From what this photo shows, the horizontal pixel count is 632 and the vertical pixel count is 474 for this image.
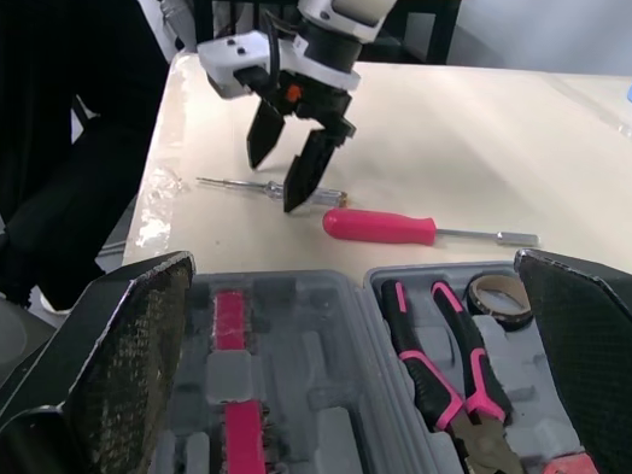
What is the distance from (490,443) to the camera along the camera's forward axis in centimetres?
22.0

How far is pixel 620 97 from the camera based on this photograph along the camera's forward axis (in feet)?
2.247

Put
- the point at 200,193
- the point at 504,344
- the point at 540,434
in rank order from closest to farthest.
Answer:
the point at 540,434
the point at 504,344
the point at 200,193

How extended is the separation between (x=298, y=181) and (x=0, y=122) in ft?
2.213

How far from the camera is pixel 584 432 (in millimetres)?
77

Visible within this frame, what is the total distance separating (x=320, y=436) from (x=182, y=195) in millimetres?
245

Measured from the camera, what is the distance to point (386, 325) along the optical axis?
10.89 inches

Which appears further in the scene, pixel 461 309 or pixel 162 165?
pixel 162 165

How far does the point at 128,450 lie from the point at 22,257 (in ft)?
2.941

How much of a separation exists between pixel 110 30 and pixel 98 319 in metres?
0.888

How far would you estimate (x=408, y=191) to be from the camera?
42.0 centimetres

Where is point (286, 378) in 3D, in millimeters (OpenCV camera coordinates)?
(-15, 75, 250)

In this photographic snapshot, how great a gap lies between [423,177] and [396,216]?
99 millimetres

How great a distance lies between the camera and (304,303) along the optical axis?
0.954ft

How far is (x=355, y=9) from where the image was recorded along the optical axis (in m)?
0.316

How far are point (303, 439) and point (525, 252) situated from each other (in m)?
0.164

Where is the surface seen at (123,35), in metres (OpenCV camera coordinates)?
(-0.336, -0.352, 0.818)

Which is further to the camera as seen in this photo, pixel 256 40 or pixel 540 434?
pixel 256 40

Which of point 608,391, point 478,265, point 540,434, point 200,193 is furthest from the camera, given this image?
point 200,193

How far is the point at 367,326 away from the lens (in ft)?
0.886

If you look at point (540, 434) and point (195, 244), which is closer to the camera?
point (540, 434)

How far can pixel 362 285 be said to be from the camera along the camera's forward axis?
0.320 m

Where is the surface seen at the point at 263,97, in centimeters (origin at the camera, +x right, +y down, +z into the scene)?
(-3.6, -9.8, 33.0)
